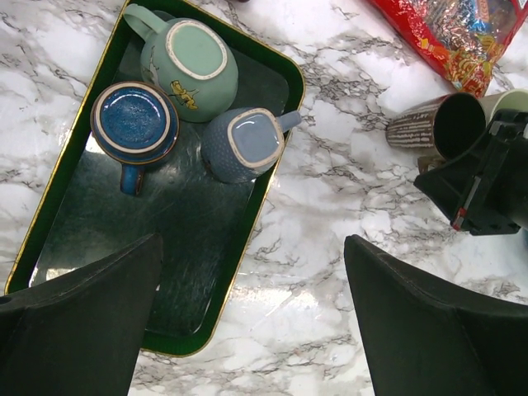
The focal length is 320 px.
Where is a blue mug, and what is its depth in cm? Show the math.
Pixel: (134, 123)
Edge pixels: (115, 84), (154, 163)
Apparent size = sqrt((154 - 115)**2 + (163 - 84)**2) = 88 px
Real size ~ 6.1 cm
Depth = focal length * real size / apparent size = 320 * 6.1 / 88 = 22.2 cm
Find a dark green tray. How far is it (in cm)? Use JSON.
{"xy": [85, 220], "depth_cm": 29.6}
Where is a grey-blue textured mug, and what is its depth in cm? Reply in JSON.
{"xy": [242, 142], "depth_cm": 24.5}
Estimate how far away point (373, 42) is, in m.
0.378
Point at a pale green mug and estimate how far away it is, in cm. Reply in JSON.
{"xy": [187, 61], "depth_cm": 25.5}
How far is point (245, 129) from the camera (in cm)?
24.6
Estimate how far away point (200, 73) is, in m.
0.258
